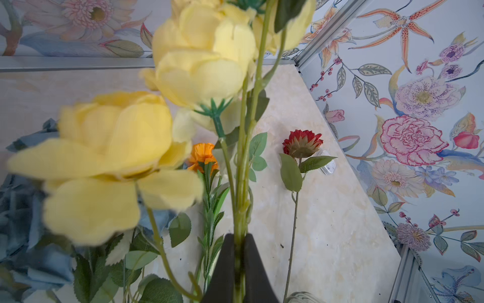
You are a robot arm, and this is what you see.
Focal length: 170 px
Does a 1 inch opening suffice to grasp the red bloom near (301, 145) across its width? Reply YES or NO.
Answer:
NO.
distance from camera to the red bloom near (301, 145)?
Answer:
Estimated at 15.9 inches.
